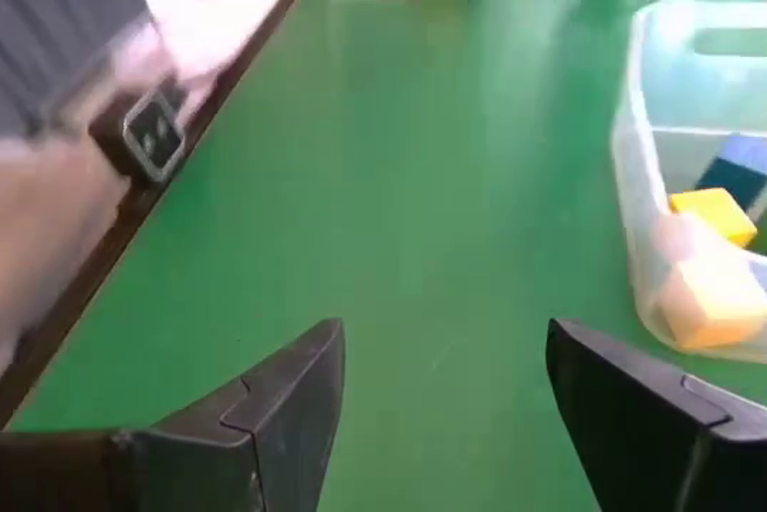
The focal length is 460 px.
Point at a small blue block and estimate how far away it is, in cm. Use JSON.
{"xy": [750, 161], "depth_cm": 24.7}
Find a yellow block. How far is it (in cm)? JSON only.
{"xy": [709, 204], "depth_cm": 23.2}
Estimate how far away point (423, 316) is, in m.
0.241
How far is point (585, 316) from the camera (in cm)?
23.6
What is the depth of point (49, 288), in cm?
26.7
